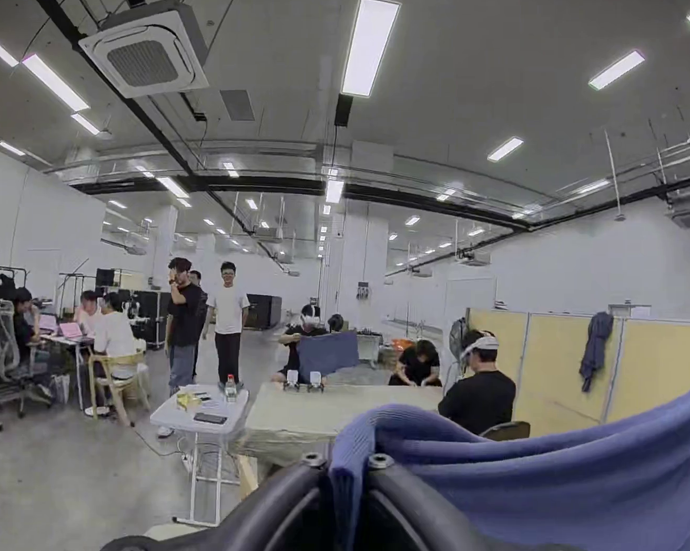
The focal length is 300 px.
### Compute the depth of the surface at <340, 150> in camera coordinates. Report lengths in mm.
7275

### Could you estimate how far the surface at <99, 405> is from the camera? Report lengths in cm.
215.7

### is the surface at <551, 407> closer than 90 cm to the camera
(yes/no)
No

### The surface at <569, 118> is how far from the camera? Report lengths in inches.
170.0

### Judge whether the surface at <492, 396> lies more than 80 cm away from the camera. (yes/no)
Yes

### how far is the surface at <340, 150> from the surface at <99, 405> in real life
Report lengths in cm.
717.4

